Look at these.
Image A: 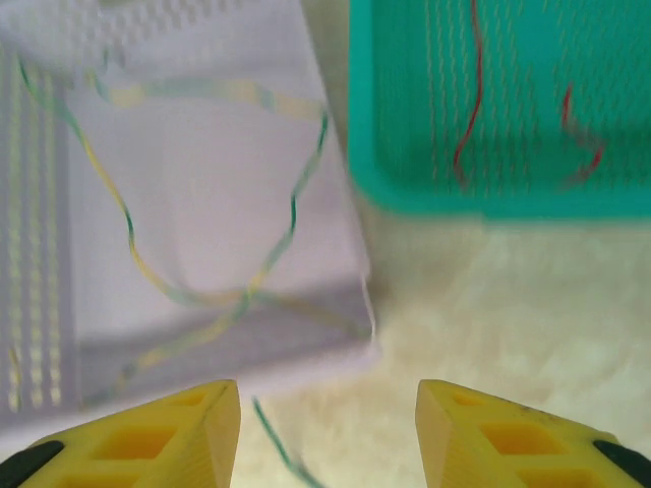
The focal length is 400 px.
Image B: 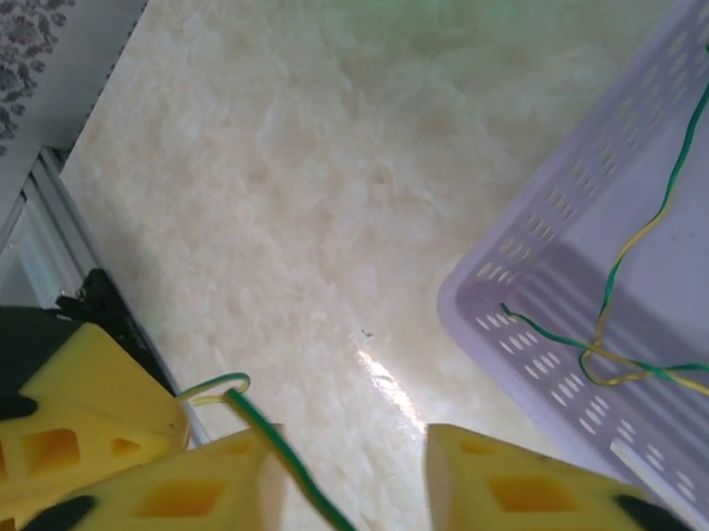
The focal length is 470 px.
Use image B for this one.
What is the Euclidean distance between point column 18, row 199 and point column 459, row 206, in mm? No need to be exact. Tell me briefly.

Roughly 609 millimetres.

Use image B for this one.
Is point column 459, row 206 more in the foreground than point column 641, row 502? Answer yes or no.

No.

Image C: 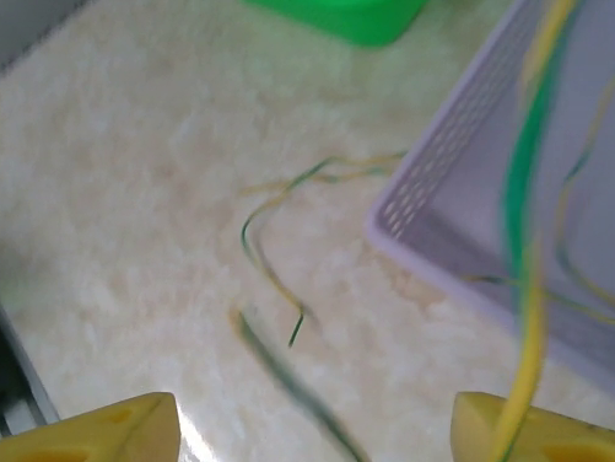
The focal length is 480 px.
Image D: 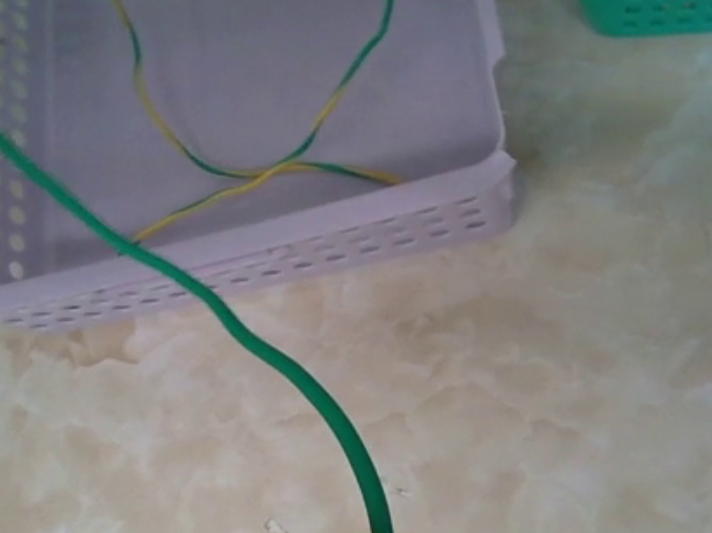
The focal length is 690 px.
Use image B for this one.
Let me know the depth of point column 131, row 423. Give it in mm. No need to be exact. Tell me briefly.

107 millimetres from the camera.

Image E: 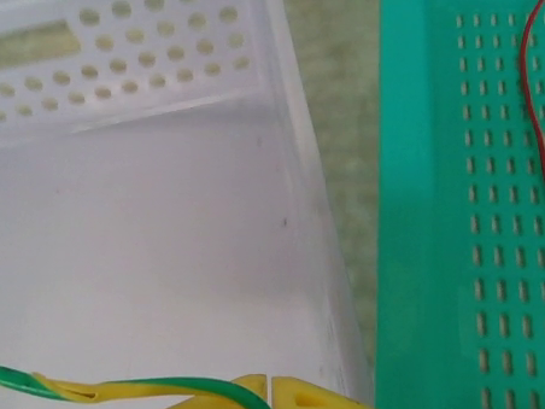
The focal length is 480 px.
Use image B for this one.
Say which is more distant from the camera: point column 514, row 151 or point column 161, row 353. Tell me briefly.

point column 161, row 353

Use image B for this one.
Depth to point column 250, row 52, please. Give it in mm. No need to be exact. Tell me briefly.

412 millimetres.

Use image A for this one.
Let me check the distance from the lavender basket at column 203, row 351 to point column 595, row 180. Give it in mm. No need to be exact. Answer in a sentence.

It comes to 302 millimetres.

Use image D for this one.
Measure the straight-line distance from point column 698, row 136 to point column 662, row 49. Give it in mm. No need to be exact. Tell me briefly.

Around 44 millimetres.

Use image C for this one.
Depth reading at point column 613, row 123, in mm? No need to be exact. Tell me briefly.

About 361 millimetres.

